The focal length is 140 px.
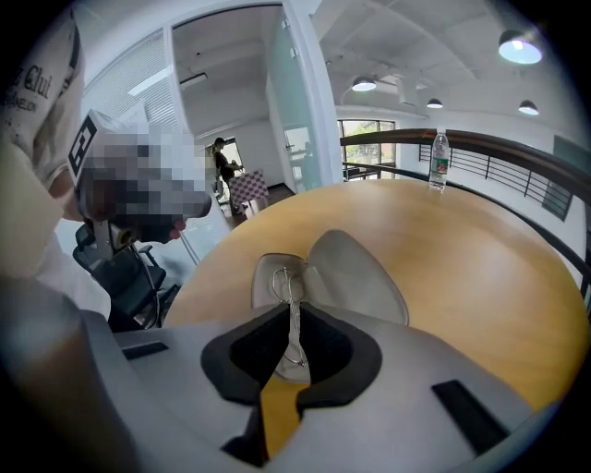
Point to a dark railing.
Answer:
(517, 152)

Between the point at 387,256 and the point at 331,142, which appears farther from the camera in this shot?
the point at 331,142

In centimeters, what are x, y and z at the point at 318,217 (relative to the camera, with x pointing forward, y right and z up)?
(36.1, 6.0, 4.1)

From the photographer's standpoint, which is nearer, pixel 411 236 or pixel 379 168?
pixel 411 236

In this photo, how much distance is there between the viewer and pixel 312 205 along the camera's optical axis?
443 millimetres

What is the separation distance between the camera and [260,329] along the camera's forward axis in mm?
70

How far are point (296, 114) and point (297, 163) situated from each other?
0.576m

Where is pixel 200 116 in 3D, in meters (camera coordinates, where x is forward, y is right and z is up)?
(2.270, -2.157, 2.664)

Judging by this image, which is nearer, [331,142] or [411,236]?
[411,236]

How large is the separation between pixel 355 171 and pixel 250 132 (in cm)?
338.4

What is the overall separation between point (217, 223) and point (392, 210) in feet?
3.559

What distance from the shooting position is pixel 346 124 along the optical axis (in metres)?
3.651

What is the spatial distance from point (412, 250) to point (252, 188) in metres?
2.545

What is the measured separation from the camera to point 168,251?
0.923 metres

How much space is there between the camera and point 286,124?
4.589 feet

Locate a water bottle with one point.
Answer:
(441, 158)

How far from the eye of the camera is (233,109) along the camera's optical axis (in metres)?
2.442

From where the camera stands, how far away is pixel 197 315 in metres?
0.176

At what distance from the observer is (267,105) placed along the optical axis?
2605mm
